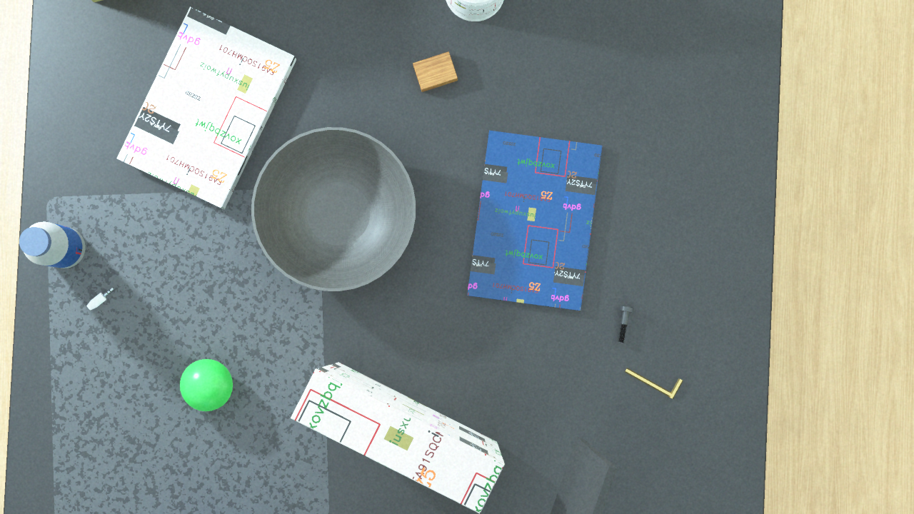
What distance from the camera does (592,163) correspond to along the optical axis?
1.852 metres

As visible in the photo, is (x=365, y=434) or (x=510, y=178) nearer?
(x=365, y=434)

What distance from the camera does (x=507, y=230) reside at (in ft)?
6.065

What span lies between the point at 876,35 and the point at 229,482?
121.7 centimetres

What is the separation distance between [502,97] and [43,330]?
57.0 cm

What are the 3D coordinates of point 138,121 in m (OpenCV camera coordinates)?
(-0.350, -0.149, 1.839)

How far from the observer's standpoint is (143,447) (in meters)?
1.850

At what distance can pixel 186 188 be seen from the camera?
72.27 inches

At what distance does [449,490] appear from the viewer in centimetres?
154.5

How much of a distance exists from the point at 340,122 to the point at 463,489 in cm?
50.3

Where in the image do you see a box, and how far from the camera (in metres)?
(400,434), 1.547 metres

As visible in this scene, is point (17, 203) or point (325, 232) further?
point (17, 203)

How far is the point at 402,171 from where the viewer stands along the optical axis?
1.795 metres

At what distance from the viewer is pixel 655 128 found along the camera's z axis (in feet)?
6.117

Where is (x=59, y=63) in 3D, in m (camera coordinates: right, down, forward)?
(-0.443, -0.215, 1.868)

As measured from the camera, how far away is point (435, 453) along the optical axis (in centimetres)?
154.6

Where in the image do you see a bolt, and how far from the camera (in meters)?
(624,321), 1.844 meters

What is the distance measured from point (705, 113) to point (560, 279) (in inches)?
9.69

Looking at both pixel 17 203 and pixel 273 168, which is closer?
pixel 273 168
